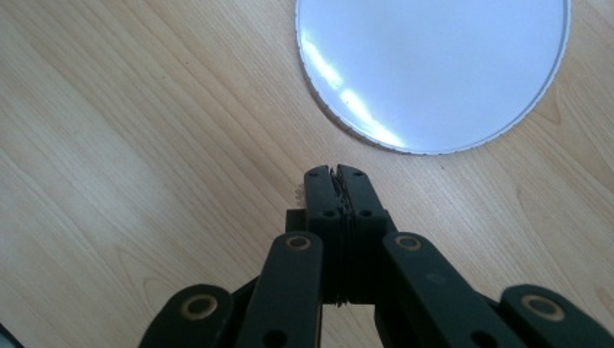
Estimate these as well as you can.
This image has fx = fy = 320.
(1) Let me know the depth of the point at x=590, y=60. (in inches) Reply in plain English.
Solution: Approximately 8.2in.
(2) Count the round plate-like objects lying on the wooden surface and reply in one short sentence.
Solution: There is one round plate-like object.
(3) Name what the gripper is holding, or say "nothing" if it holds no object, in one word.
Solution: Nothing
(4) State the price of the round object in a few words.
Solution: Can't tell from the photo.
